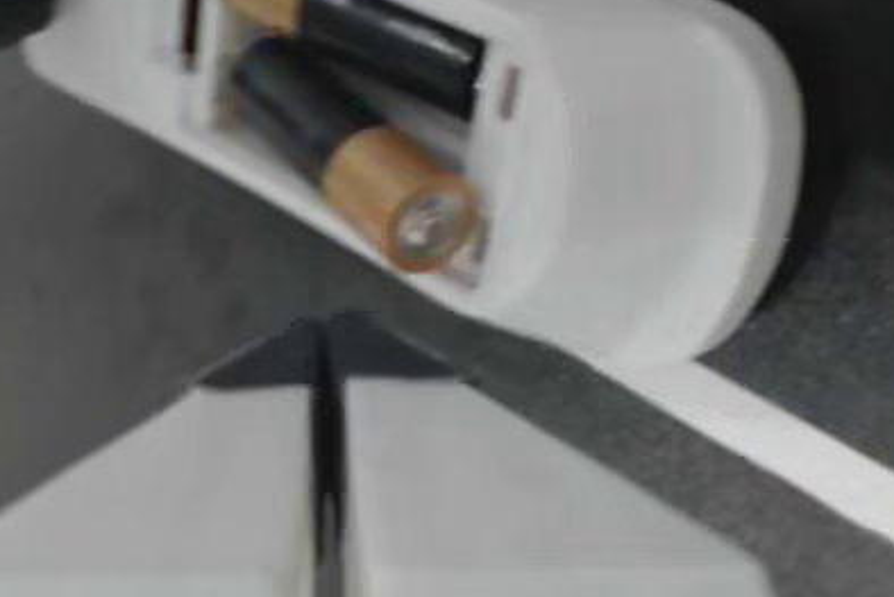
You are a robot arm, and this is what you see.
<question>is the black-and-copper cylindrical battery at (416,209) too wide for a gripper opening of 29 mm?</question>
<answer>nope</answer>
<question>Assuming the thin white strip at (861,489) stays put, should the black-and-copper cylindrical battery be carried down or up in the picture to reach it?</question>
<answer>down</answer>
<question>If the thin white strip were picked up and set down at the black-and-copper cylindrical battery, which way would it have moved across the image: left or right?</question>
<answer>left</answer>
